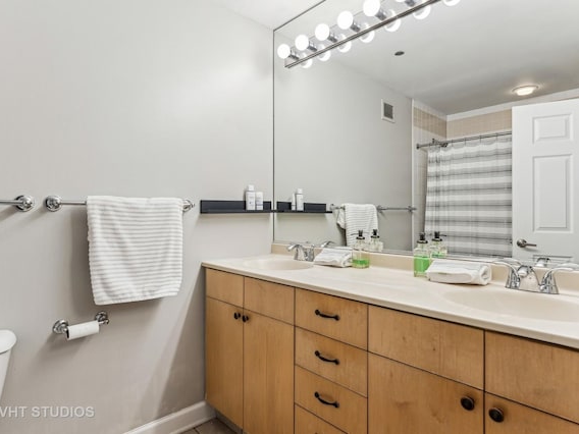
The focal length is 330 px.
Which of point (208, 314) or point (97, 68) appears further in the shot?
point (208, 314)

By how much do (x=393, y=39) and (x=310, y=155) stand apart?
74 centimetres

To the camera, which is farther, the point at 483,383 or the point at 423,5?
the point at 423,5

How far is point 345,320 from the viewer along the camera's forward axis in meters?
1.14

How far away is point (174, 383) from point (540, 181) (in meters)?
1.85

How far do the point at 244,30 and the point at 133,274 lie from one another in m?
1.55

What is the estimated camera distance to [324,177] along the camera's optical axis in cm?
200

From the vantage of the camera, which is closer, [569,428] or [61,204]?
[569,428]

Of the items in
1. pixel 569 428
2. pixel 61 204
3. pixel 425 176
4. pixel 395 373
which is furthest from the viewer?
pixel 425 176

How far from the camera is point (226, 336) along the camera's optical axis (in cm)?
164

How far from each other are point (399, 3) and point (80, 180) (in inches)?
65.5

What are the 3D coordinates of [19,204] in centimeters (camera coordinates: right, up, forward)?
(-101, 5, 121)

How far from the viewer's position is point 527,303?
3.71 feet

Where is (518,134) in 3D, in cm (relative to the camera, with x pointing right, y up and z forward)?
(86, 31, 131)

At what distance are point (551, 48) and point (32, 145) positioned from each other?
78.3 inches

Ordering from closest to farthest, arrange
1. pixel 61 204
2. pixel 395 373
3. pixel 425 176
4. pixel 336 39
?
1. pixel 395 373
2. pixel 61 204
3. pixel 425 176
4. pixel 336 39

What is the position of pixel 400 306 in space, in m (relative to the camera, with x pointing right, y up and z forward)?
(0.32, -0.26, 0.99)

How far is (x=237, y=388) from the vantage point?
1.58m

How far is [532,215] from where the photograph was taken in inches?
50.7

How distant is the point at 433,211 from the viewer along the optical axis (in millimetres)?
1528

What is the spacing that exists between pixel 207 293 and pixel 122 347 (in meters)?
0.47

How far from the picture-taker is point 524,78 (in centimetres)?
130

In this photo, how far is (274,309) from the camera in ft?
4.58
